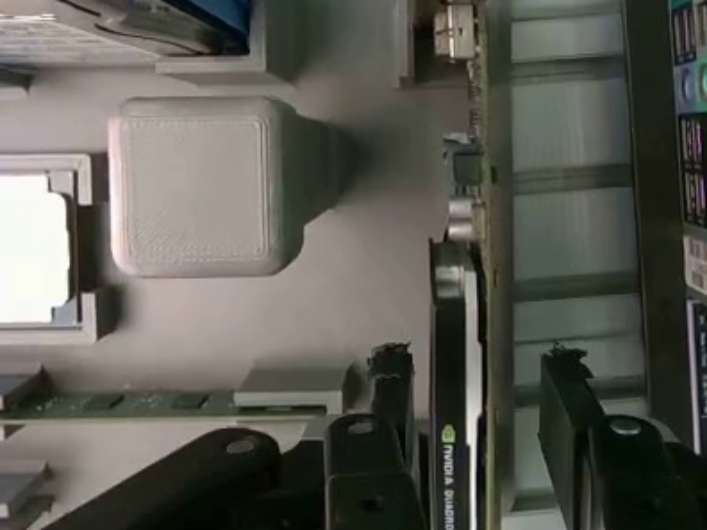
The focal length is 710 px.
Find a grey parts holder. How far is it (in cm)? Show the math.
Location: (220, 179)
Edges: (223, 99), (223, 275)
Size in pixels = 275 - 99 = 176 px
True size ≈ 2.8 cm
Distance = focal length * true size / size in pixels = 710 * 2.8 / 176 = 11.3 cm
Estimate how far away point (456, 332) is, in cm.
17.7
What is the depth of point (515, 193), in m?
0.258
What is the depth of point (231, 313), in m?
0.251
